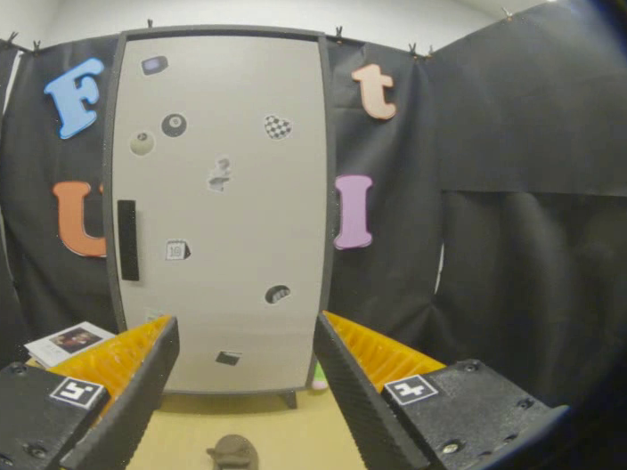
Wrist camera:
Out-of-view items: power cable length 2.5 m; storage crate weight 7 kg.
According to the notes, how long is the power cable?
The power cable is 2.5 m long.
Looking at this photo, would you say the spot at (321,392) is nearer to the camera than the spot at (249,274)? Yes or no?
no
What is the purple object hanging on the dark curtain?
A letter I
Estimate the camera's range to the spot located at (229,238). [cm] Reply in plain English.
The estimated depth of the spot located at (229,238) from the camera is 44.9 cm.
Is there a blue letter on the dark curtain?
Yes, a blue letter F is on the curtain at the left.
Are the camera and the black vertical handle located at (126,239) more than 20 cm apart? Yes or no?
yes
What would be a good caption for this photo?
A robot gripper faces a pale cabinet covered in stickers, with colorful letters on the dark curtains around it.
